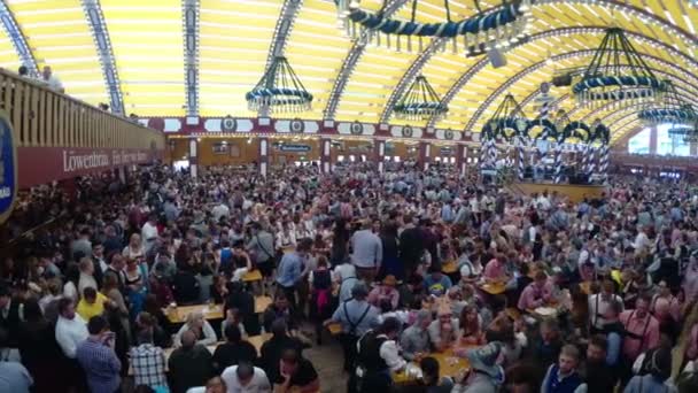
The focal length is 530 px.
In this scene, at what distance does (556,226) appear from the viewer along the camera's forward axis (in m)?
11.5

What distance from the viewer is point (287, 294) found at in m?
7.35

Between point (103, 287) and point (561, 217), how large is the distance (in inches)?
384

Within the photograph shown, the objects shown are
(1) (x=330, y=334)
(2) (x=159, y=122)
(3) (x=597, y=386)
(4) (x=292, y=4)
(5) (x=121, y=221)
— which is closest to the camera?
(3) (x=597, y=386)

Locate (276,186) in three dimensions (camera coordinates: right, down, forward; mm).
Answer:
(-2455, -329, 17750)

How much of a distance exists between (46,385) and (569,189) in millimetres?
21856

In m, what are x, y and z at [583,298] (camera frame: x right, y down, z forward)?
(2.54, 1.10, 5.71)

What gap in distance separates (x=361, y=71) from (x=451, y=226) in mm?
23492

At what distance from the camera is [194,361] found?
14.3 feet

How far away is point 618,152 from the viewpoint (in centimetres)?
6506

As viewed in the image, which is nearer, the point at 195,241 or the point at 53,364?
the point at 53,364

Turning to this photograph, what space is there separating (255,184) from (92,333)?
14.6 m

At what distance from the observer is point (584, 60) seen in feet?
124

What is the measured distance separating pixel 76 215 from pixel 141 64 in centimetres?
1772

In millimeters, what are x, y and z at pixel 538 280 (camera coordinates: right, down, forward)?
(2317, 1029, 6430)

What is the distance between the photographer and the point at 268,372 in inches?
179

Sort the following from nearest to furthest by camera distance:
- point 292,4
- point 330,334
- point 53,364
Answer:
point 53,364, point 330,334, point 292,4

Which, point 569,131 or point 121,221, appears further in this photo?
point 569,131

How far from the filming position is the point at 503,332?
474 cm

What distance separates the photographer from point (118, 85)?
27406mm

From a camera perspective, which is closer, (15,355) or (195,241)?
(15,355)

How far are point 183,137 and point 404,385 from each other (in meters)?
31.6

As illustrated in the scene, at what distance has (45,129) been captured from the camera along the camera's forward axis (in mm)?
6613
